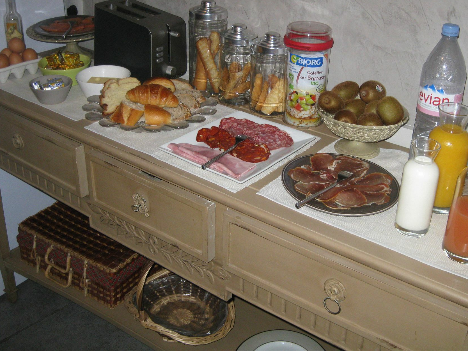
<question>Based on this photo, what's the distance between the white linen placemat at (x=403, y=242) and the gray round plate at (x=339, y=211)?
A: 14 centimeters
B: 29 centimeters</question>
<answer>A</answer>
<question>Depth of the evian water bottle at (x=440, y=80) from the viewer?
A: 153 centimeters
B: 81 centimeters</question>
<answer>A</answer>
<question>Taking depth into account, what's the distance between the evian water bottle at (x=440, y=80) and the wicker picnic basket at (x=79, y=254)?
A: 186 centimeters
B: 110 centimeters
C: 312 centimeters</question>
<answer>B</answer>
